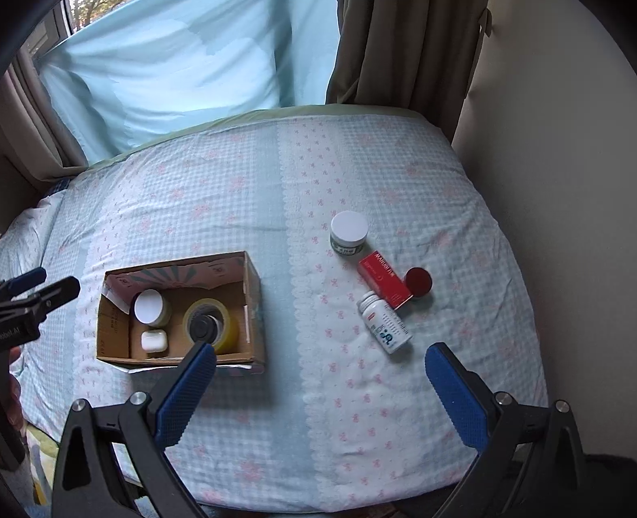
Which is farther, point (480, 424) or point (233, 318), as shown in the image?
point (233, 318)

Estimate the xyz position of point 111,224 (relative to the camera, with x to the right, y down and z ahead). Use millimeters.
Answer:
(-591, -110, 525)

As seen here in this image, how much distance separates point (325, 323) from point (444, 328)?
0.723 ft

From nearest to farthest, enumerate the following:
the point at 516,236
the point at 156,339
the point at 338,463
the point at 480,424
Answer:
the point at 480,424 → the point at 338,463 → the point at 156,339 → the point at 516,236

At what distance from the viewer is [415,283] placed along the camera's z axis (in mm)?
410

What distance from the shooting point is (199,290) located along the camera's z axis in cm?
44.1

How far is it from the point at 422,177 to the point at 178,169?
2.168 ft

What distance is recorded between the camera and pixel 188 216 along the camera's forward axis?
0.521 m

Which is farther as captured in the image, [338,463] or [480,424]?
[338,463]

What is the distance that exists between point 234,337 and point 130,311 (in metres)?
0.267

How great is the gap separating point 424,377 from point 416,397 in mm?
37

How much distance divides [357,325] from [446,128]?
2.720ft

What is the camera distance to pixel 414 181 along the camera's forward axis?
558mm

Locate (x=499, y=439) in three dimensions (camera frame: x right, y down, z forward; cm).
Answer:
(5.2, 5.0, 4.2)

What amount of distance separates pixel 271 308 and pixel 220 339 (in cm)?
11.1

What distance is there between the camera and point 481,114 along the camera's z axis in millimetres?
607

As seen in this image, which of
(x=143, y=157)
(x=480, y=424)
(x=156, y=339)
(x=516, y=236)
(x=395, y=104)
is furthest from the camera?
(x=395, y=104)

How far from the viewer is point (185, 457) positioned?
29.0cm

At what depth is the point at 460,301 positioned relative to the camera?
42.2 cm

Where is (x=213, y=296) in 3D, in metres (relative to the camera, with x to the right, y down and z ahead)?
(-0.199, 0.069, 0.436)

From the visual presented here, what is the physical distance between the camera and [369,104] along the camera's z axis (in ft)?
2.456

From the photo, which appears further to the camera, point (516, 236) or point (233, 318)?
point (516, 236)

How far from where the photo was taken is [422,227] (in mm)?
497
